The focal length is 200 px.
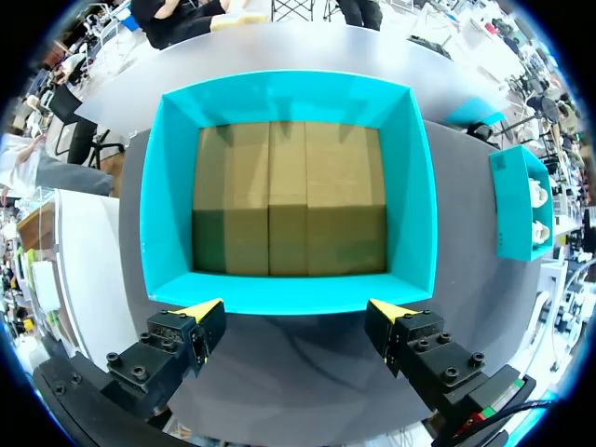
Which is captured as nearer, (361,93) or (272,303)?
(272,303)

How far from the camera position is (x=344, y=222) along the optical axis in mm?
331

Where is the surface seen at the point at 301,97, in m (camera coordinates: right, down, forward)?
(0.007, -0.201, 0.255)

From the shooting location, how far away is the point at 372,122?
0.311 m

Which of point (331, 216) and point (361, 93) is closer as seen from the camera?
point (361, 93)

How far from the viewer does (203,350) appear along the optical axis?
0.074 metres

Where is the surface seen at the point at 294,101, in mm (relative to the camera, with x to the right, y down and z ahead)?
(-3, -201, 268)

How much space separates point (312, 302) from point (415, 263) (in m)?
0.153

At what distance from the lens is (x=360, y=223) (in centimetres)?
33.2

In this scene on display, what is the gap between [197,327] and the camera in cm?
7.3

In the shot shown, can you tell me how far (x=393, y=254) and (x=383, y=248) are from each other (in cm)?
2.8

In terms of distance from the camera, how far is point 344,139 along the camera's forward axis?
331 mm

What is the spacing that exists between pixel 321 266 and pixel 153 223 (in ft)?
0.896

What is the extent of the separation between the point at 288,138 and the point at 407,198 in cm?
22.7

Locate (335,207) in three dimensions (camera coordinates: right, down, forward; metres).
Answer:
(0.067, -0.036, 0.331)

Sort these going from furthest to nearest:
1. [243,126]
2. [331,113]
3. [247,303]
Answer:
[243,126] > [331,113] > [247,303]

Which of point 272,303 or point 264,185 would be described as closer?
point 272,303

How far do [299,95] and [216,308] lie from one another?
0.969ft

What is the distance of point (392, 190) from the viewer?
30.4 centimetres

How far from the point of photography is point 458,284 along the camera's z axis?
1.119 ft

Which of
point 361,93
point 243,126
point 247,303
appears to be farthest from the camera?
point 243,126

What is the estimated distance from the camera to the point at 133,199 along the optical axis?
333 mm

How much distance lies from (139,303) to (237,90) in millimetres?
490
